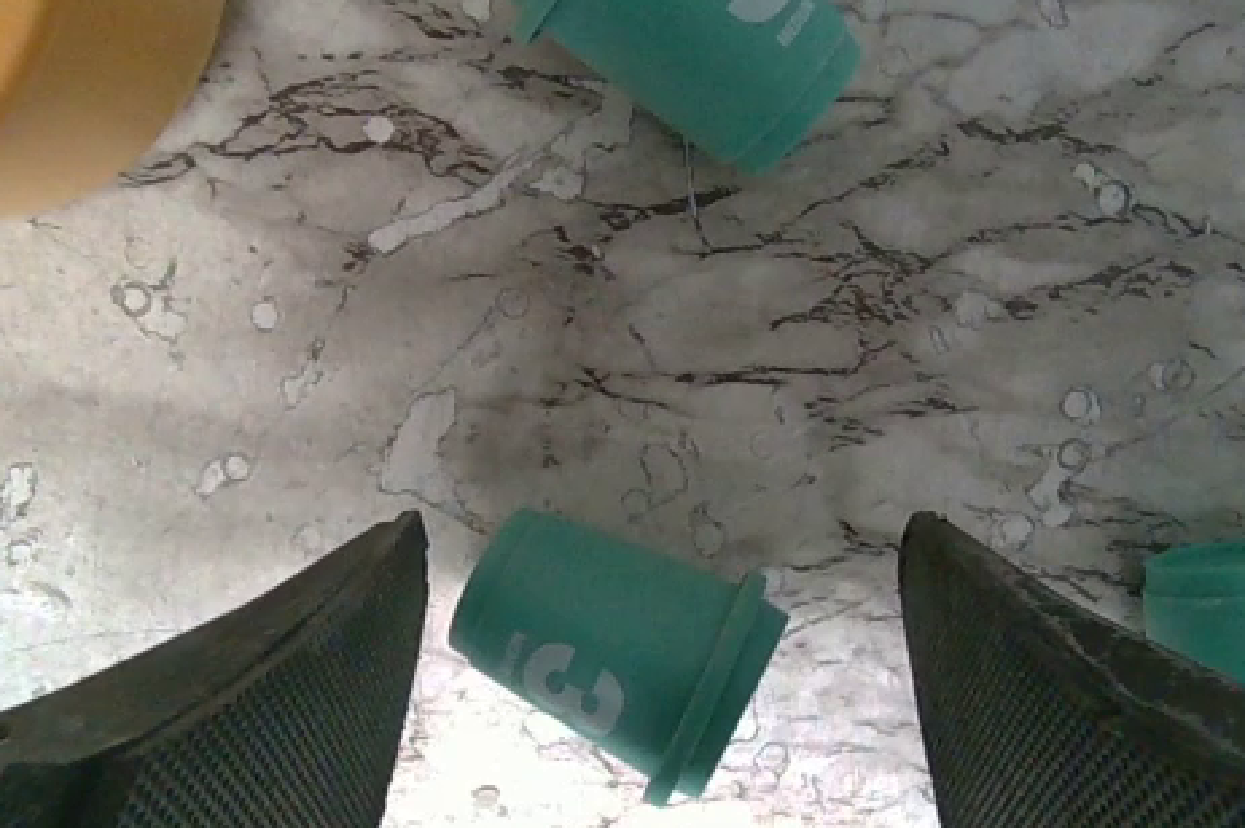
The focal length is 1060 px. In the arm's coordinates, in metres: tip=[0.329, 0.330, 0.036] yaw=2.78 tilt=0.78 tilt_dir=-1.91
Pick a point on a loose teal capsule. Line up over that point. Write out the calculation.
Loose teal capsule: at (619, 651)
Going straight down, the gripper lands at: (637, 547)
Offset right in the picture ≈ -0.002 m
Offset up in the picture ≈ -0.012 m
Picture right, in the arm's axes = (cos(yaw), sin(yaw)) = (cos(2.78), sin(2.78)) = (-0.935, 0.354)
Picture up, in the arm's axes = (-sin(yaw), cos(yaw)) = (-0.354, -0.935)
Move = offset right · picture right + offset up · picture up = -0.002 · (-0.935, 0.354) + (-0.012) · (-0.354, -0.935) = (0.006, 0.011) m
Goal = tip + move = (0.329, 0.330) + (0.006, 0.011) = (0.335, 0.341) m
Distance to move = √(0.006² + 0.011²) = 0.013 m
Lined up to begin with (within 0.02 m)? 0.013 < 0.02, so yes
